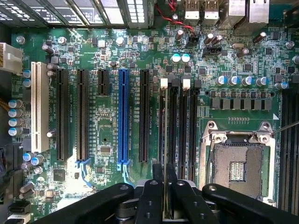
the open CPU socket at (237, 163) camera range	19 centimetres.
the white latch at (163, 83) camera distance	17 centimetres.
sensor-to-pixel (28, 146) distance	18 centimetres.
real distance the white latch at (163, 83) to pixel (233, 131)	9 centimetres.
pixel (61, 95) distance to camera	18 centimetres.
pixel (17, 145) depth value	18 centimetres.
